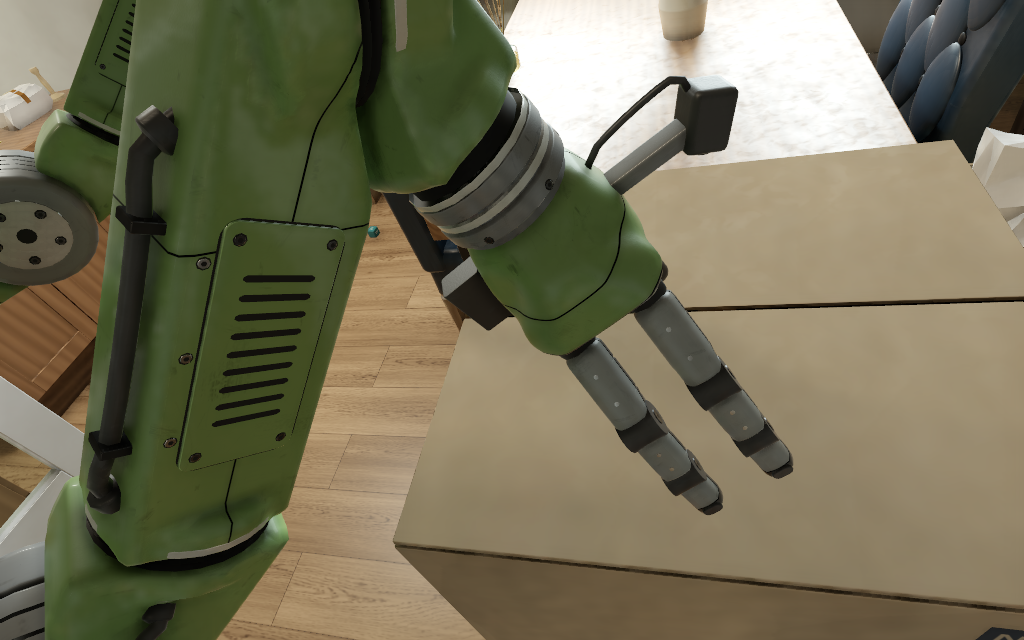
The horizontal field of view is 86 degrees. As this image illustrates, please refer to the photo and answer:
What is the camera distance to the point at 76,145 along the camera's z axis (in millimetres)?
455

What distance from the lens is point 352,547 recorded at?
1552 millimetres

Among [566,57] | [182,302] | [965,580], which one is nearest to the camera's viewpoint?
[182,302]

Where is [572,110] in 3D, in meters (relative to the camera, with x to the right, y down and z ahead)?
(0.153, -0.529, 1.393)

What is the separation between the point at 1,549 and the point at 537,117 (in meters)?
1.68

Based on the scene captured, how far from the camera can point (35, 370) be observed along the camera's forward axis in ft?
6.96

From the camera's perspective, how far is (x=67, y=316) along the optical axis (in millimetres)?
2230

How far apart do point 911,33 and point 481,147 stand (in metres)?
1.48

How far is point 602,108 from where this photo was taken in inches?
53.66

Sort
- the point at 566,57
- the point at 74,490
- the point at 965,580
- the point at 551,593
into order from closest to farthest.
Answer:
the point at 74,490
the point at 965,580
the point at 551,593
the point at 566,57

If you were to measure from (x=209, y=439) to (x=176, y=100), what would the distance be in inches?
4.37

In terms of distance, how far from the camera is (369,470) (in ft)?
5.63

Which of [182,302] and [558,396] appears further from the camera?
[558,396]

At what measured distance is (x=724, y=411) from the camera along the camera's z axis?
23.4cm

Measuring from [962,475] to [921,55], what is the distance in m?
1.20

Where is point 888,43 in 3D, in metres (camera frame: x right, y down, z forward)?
(0.892, -0.655, 1.307)

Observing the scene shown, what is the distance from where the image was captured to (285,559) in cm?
157.7

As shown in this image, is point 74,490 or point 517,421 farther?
point 517,421

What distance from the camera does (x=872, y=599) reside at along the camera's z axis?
319 mm

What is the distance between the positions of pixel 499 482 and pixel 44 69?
336.3cm

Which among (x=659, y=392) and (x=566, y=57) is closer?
(x=659, y=392)

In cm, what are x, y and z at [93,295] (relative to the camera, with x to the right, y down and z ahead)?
(-177.3, -10.4, 233.7)

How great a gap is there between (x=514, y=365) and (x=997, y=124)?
102.04 inches
